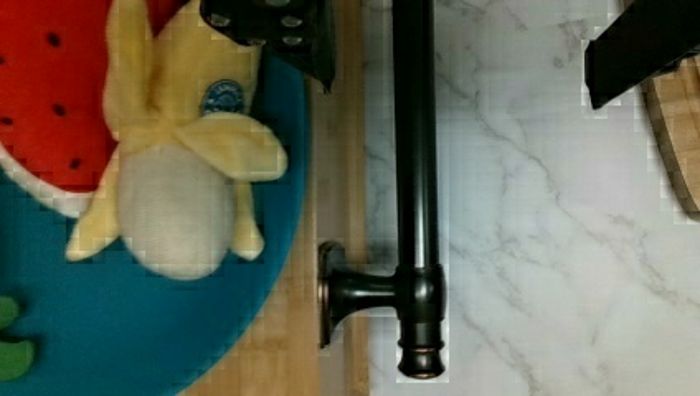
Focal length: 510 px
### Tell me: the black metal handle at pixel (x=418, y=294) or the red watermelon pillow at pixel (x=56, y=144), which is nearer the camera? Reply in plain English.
the red watermelon pillow

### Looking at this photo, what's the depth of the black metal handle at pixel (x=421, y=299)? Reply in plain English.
I'd say 25.6 centimetres.

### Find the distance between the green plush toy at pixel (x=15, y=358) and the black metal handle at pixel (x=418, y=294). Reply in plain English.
Somewhere around 19.1 centimetres.

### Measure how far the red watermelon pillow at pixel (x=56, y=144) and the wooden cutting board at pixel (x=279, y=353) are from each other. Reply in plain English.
The distance is about 12.6 centimetres.

